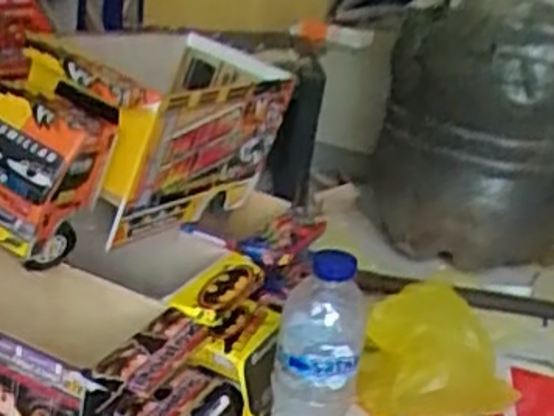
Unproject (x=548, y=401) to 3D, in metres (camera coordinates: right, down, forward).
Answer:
(0.268, 0.198, 0.992)

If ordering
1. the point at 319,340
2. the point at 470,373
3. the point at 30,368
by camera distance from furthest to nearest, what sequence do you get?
the point at 470,373, the point at 319,340, the point at 30,368

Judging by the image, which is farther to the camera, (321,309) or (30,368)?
(321,309)

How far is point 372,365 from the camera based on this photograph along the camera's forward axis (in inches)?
37.00

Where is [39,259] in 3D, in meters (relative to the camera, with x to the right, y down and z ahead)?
(-0.188, 0.040, 0.714)

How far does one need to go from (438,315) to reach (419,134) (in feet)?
1.081

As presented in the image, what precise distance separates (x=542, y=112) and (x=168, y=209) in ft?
1.879

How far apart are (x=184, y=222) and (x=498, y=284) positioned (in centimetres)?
54.2

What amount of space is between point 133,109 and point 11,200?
0.118 m

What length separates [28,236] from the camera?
657 millimetres

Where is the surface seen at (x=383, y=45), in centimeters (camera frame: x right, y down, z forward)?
(15.4, -24.5, 150.8)

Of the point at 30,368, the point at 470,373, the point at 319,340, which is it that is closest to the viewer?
the point at 30,368

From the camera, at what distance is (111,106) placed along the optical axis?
69.9 cm

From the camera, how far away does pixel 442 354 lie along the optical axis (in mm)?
889

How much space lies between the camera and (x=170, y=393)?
2.189 ft

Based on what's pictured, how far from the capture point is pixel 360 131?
1.698 meters

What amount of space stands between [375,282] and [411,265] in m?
0.104

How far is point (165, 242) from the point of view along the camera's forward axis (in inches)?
32.05

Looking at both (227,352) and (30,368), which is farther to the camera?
(227,352)

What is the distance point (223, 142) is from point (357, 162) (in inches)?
28.42

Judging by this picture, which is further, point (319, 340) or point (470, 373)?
point (470, 373)

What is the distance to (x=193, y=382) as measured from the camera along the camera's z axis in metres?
0.698

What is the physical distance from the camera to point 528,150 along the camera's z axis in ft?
3.968
